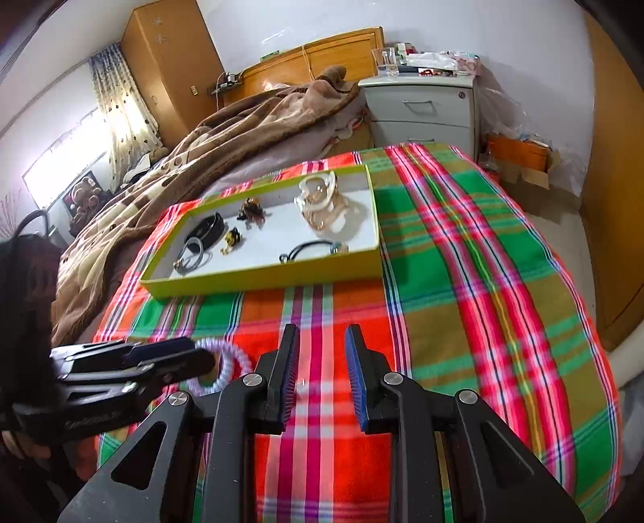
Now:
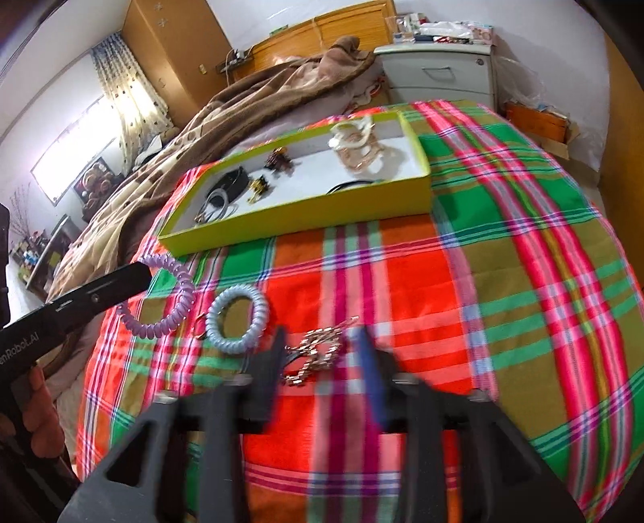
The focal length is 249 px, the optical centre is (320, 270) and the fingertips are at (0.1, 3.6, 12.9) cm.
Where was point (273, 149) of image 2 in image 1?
[247, 198]
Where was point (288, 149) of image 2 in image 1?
[260, 200]
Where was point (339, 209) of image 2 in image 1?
[298, 274]
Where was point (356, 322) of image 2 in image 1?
[303, 380]
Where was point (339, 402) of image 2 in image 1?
[286, 445]
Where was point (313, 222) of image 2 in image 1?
[275, 282]
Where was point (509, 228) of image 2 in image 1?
[457, 293]
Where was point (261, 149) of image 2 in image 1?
[236, 196]
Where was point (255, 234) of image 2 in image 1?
[225, 288]
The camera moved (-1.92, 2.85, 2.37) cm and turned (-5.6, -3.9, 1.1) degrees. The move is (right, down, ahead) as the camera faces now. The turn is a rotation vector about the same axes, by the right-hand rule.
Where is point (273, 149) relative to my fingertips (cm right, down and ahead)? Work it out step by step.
Same point in image 1: (247, 198)
Lens distortion: too large to triangulate
Depth ~ 29.0 cm
Right of the camera ~ -6.0 cm
Down from the camera ~ -15.7 cm
Offset = (right, down, depth) - fingertips = (-6.0, -15.7, 29.0) - (0.1, 3.6, 12.9) = (-6.1, -19.3, 16.1) cm
If I closed now, would that point be between the fingertips? no
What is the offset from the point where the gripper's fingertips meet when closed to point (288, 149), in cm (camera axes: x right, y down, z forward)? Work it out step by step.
Same point in image 1: (260, 200)
Lens distortion: too large to triangulate
Depth ~ 28.8 cm
Right of the camera ~ -4.0 cm
Down from the camera ~ -15.4 cm
Offset = (right, down, depth) - fingertips = (-4.0, -15.4, 28.8) - (0.1, 3.6, 12.9) = (-4.1, -19.0, 15.9) cm
If I closed now, would that point be between the fingertips? no
